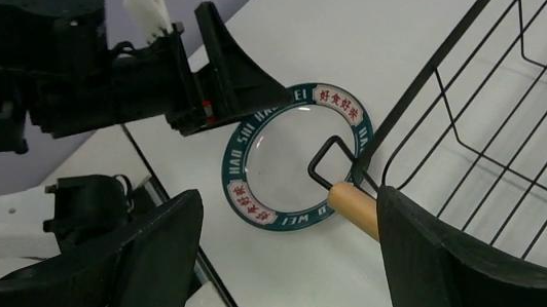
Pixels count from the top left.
<question>Tell me whether the jaws would still fall short of the plate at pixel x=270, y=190 once pushed 40 cm along their axis. (yes/no)</question>
<answer>no</answer>
<question>Need the left-right offset of the plate wrt the fingertips. Use a full sentence.</question>
<answer>With respect to the gripper tips, the lateral displacement of the plate is 3.3 cm left.</answer>
